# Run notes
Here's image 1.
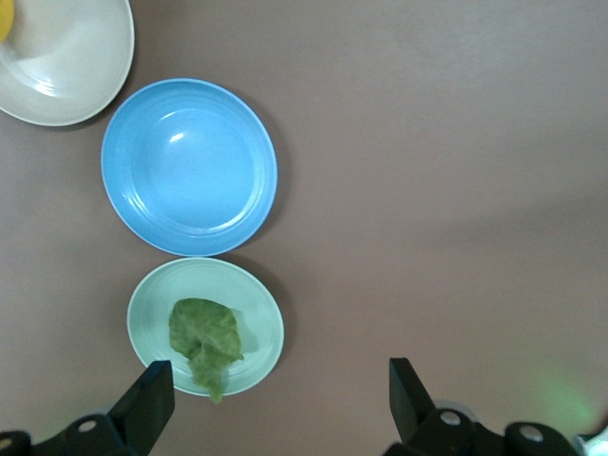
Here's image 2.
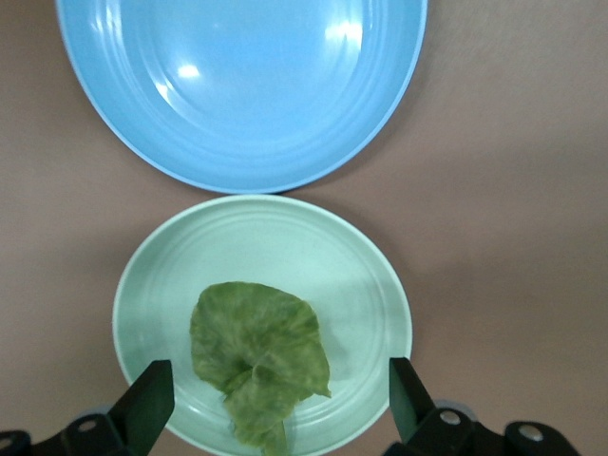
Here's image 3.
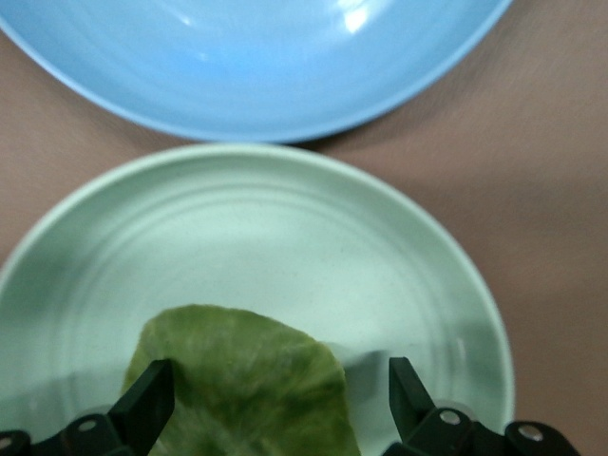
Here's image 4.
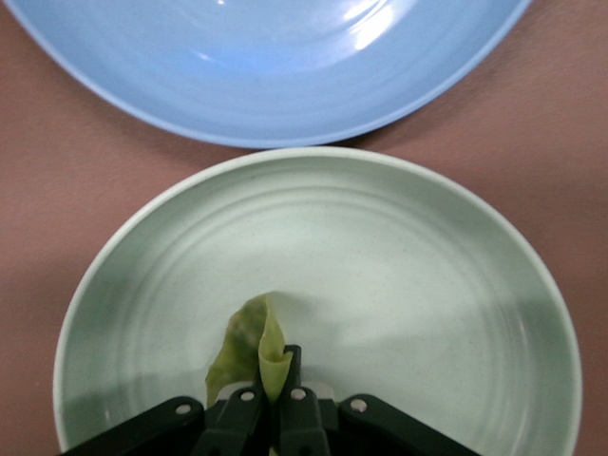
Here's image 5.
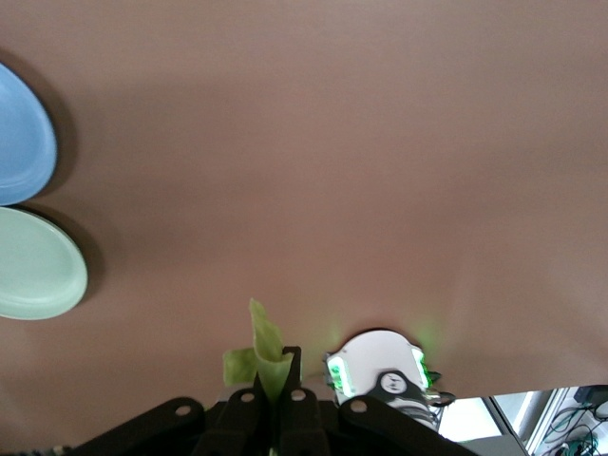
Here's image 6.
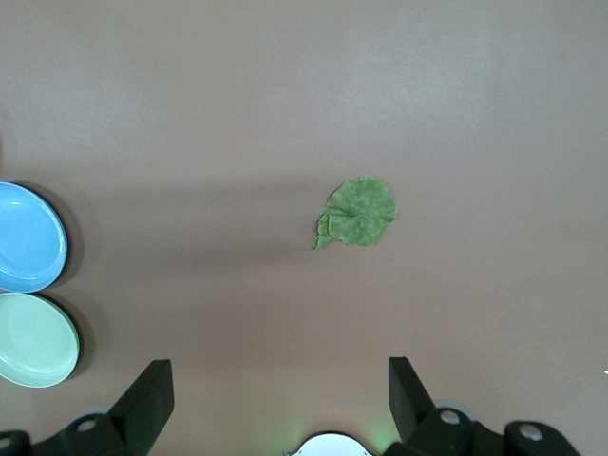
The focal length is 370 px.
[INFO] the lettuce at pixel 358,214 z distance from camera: 58 centimeters
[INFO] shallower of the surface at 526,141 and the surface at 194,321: the surface at 526,141
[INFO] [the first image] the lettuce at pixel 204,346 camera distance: 46 centimeters
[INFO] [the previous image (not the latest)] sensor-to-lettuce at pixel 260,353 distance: 14 centimeters
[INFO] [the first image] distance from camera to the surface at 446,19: 38 centimeters
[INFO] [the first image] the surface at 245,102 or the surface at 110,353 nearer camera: the surface at 245,102
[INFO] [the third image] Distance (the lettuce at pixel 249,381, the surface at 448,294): 8 centimeters
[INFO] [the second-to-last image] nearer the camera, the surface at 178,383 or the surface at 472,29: the surface at 472,29
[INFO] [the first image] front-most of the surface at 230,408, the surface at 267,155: the surface at 267,155
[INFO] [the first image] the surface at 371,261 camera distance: 45 centimeters
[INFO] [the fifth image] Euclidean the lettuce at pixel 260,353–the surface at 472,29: 49 centimeters
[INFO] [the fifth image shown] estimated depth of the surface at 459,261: 64 centimeters
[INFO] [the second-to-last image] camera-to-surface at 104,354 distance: 66 centimeters
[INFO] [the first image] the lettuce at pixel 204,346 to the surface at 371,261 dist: 24 centimeters
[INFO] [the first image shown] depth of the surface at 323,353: 49 centimeters
